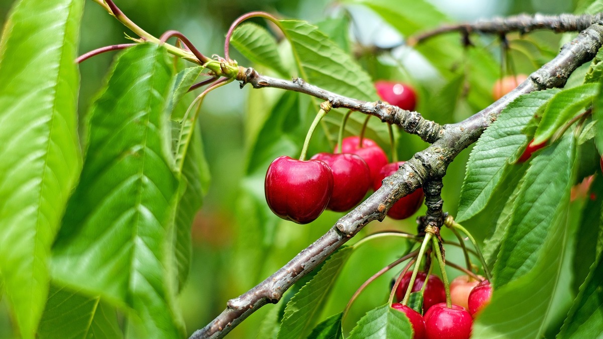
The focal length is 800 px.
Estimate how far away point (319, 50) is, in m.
0.32
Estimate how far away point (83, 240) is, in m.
0.23
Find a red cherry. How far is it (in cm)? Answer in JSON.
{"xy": [298, 188], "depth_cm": 26.6}
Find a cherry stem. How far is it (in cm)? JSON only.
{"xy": [375, 278], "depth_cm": 27.5}
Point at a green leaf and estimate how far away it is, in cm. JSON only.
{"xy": [535, 212], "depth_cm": 22.7}
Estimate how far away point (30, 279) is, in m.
0.21
